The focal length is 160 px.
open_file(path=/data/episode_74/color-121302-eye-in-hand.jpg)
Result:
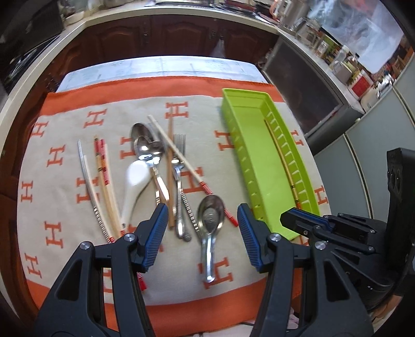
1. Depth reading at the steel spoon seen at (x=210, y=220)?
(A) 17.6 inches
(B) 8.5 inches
B
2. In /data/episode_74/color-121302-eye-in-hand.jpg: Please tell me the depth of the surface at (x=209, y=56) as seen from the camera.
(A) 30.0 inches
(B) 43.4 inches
A
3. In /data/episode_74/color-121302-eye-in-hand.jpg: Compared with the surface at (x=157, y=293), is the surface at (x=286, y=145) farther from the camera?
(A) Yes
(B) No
A
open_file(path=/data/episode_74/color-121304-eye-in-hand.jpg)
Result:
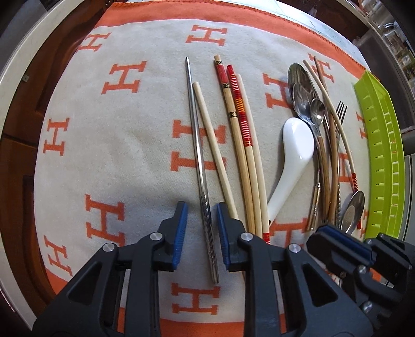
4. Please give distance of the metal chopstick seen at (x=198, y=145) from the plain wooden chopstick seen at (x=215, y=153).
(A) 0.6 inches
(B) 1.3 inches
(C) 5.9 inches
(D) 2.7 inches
A
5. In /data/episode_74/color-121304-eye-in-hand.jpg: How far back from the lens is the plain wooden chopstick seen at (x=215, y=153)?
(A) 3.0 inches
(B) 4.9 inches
B
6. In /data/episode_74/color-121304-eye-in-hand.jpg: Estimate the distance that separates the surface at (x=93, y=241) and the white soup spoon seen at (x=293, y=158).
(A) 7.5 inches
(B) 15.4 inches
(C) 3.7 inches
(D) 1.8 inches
A
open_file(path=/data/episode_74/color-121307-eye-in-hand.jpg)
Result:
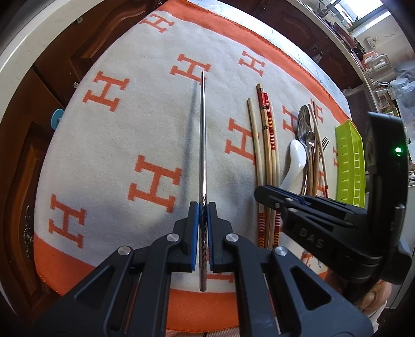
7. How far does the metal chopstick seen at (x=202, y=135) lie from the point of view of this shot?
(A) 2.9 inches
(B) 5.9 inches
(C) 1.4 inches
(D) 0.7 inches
B
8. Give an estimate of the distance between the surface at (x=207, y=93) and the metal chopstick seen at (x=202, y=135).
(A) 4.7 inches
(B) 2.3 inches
B
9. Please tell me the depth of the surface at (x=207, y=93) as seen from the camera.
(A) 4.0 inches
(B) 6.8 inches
B
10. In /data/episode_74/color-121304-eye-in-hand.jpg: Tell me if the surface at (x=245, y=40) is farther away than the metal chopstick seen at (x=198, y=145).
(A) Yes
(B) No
A
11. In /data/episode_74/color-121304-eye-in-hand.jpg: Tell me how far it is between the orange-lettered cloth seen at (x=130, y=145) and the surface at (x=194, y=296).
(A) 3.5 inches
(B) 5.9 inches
B
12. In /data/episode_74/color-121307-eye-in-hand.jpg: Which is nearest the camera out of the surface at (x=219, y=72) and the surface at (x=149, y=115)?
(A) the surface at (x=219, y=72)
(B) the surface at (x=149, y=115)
B
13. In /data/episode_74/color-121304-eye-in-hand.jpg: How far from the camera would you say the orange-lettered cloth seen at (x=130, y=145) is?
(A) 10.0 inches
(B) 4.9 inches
B
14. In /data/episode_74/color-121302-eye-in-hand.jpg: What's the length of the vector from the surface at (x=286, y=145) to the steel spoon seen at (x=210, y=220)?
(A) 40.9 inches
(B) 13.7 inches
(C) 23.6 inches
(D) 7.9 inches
D
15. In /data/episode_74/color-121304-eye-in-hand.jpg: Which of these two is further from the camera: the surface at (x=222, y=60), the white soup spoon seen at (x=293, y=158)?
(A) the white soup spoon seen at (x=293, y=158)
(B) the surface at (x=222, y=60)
B
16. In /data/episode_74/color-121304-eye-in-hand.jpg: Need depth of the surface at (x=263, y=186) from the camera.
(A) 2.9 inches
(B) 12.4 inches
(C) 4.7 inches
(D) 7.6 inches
C
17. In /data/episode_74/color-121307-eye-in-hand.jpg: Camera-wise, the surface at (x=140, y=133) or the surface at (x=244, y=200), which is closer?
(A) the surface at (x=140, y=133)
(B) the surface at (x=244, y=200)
A
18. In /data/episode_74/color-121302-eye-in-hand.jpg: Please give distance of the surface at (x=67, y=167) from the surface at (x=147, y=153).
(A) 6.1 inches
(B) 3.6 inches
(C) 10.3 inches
A
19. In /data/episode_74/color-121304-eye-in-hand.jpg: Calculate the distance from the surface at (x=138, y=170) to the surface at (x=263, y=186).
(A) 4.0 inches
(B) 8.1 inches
A
